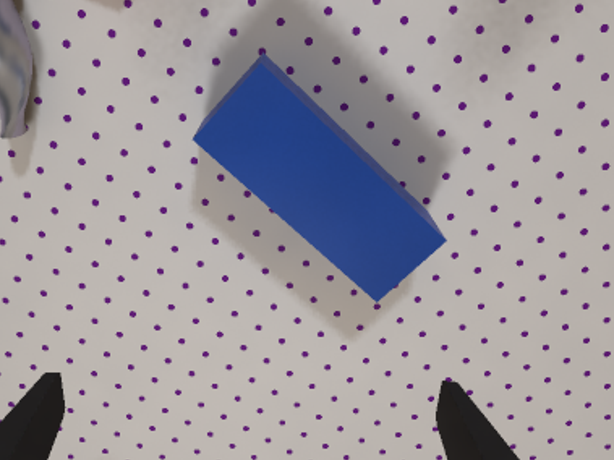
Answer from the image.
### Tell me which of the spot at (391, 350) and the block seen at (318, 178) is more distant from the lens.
the spot at (391, 350)

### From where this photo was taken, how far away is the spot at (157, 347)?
about 194 millimeters

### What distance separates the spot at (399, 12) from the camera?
about 161 millimeters

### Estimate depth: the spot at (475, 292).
about 191 millimeters

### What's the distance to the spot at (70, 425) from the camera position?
about 204 millimeters

